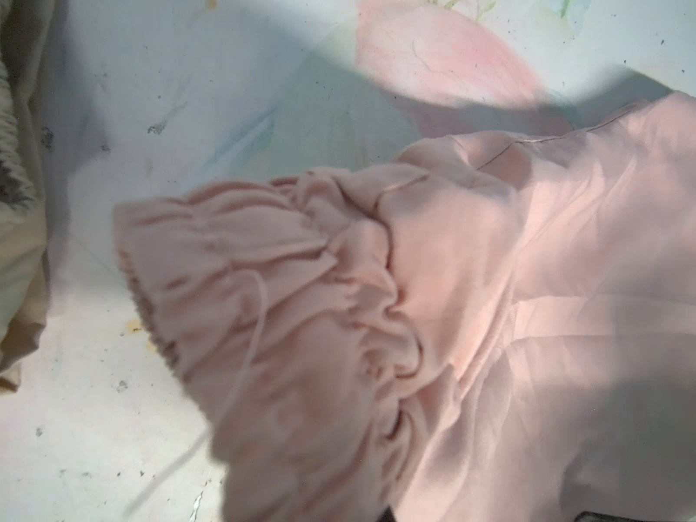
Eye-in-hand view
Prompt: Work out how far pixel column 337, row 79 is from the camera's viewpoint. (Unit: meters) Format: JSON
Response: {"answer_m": 0.163}

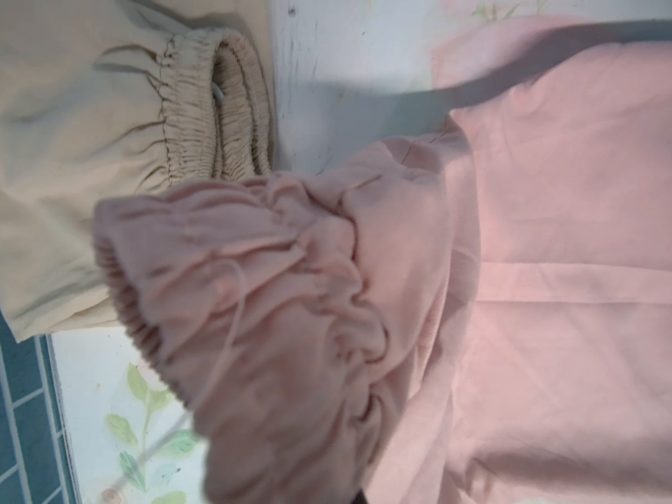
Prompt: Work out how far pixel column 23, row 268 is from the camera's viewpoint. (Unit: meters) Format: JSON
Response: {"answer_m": 0.208}

